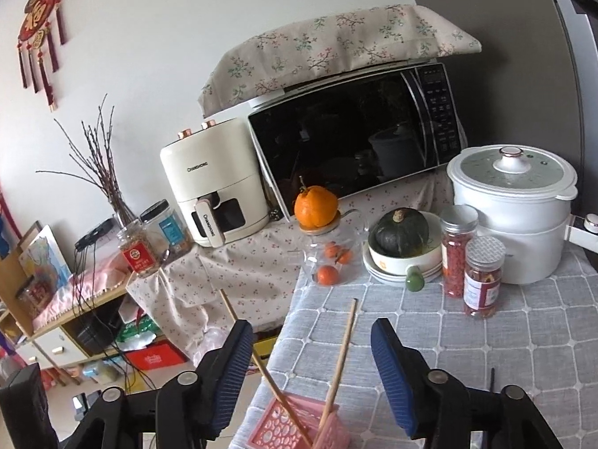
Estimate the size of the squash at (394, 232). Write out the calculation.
Physical size: about 10.1 cm
Opposite edges: (372, 232), (429, 232)
Size in pixels = 429 - 372 = 57 px
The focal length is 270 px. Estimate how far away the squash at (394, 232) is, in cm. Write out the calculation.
Distance = focal length * physical size / size in pixels = 270 * 10.1 / 57 = 47.8 cm
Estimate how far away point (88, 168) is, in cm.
69.1
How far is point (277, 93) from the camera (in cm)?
44.3
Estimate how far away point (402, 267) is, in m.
0.426
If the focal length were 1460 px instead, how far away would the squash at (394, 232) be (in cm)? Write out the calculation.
Distance = focal length * physical size / size in pixels = 1460 * 10.1 / 57 = 258.7 cm
